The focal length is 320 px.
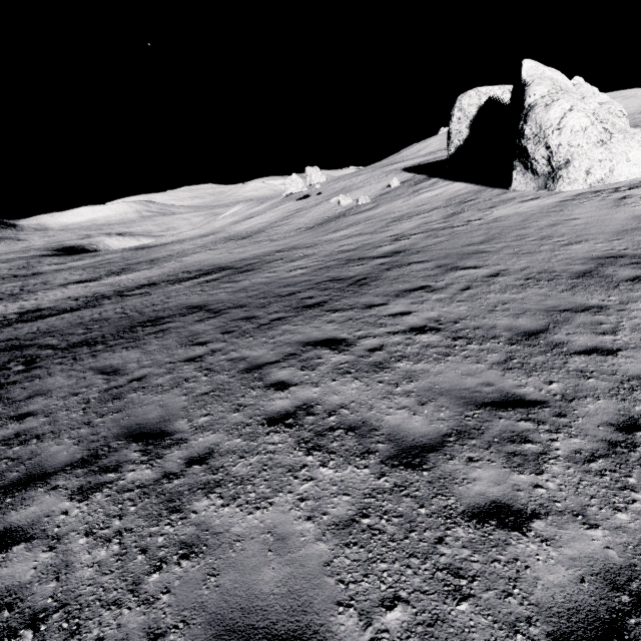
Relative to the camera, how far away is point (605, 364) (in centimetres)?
532

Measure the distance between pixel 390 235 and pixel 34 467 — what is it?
18698 millimetres

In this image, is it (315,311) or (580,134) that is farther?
(580,134)

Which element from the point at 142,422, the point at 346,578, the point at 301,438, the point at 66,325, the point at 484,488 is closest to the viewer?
the point at 346,578

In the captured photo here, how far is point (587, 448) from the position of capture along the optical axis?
3.90 metres

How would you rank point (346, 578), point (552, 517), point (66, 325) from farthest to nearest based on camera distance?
1. point (66, 325)
2. point (552, 517)
3. point (346, 578)

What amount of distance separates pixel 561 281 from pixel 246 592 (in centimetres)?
983

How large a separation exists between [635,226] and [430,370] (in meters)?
11.4

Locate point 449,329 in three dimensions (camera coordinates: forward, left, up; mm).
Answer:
(7410, -2976, -197)

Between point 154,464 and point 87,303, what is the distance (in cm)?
2241

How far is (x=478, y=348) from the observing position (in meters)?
6.46

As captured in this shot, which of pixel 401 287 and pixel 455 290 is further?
pixel 401 287

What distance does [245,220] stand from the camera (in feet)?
212

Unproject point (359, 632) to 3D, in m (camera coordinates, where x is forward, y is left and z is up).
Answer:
(2.59, -0.31, -2.52)

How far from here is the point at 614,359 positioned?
541 centimetres

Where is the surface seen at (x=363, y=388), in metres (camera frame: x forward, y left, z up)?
(5.84, -0.78, -1.23)

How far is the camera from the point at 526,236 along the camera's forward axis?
13.0m

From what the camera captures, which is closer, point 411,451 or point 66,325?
point 411,451

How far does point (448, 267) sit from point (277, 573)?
35.2 ft

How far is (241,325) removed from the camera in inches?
408

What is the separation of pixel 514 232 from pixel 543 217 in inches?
96.6

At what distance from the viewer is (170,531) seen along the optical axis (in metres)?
3.72

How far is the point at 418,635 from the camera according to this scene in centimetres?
252
